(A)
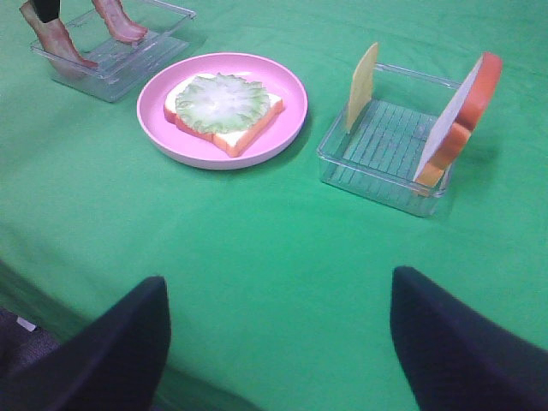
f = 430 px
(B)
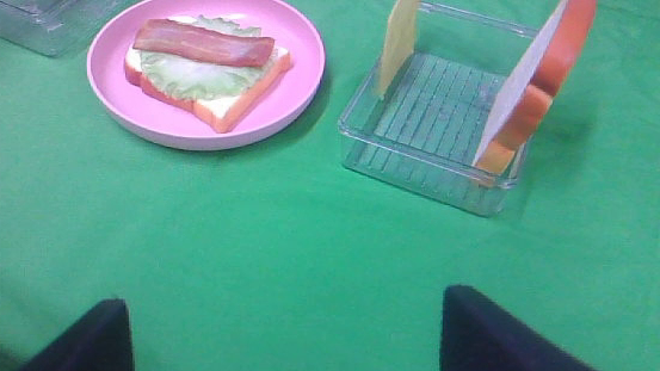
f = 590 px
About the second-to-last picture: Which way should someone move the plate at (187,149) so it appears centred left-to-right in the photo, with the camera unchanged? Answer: Right.
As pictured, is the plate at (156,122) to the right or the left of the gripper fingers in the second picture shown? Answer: Left.
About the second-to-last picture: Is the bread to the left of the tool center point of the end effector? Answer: Yes.
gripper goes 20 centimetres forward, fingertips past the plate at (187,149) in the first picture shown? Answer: No.
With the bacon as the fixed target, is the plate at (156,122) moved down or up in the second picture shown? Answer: Up.
